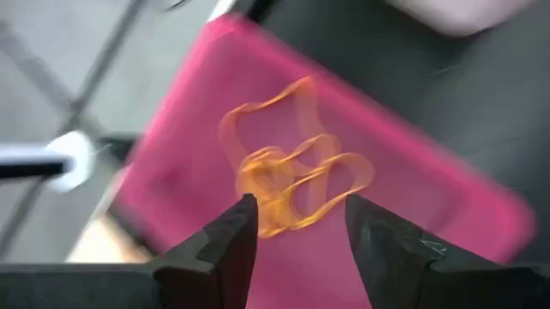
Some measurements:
Question: whats the distance to the pink basket at <241, 67> from the gripper fingers
[cm] A rough figure will do. Use a full sentence.
Answer: Measured from the fingertips, the pink basket at <241, 67> is 19 centimetres away.

